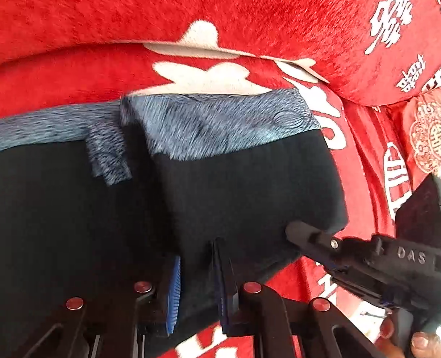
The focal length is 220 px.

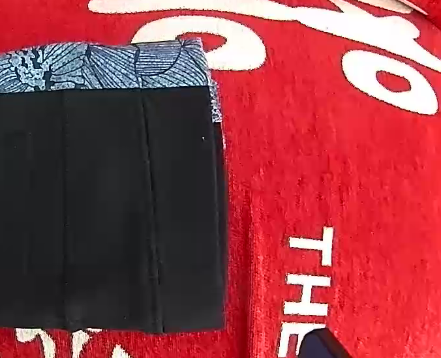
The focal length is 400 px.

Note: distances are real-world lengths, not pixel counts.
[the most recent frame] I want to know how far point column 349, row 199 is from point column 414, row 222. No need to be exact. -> 7 centimetres
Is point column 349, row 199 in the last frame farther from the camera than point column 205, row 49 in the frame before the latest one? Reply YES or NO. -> YES
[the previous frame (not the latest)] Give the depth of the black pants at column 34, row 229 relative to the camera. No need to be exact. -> 11 centimetres
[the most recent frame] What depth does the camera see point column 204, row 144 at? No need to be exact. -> 27 centimetres
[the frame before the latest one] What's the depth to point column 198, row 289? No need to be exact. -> 13 centimetres
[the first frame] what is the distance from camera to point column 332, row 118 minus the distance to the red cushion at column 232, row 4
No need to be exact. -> 21 centimetres
